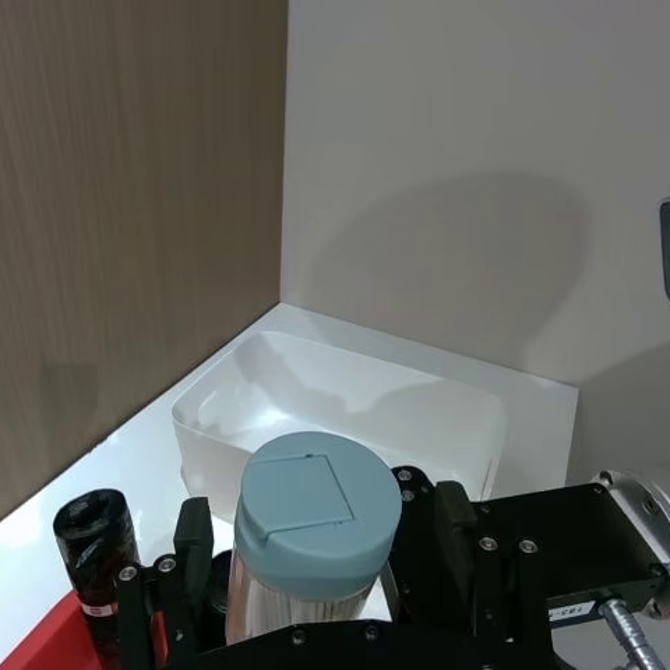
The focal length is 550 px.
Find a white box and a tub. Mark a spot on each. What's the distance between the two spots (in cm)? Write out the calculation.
White box: at (341, 405), depth ≈ 66.4 cm
Tub: at (313, 524), depth ≈ 16.4 cm
Gap across the image ≈ 5.8 cm
Depth gap = 66.4 − 16.4 = 50.0 cm
Straight-line distance = √(gap across the image² + depth gap²) = √(5.8² + 50.0²) = 50.3 cm
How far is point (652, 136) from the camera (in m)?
0.62
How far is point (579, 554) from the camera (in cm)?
19.9
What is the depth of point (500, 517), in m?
0.21
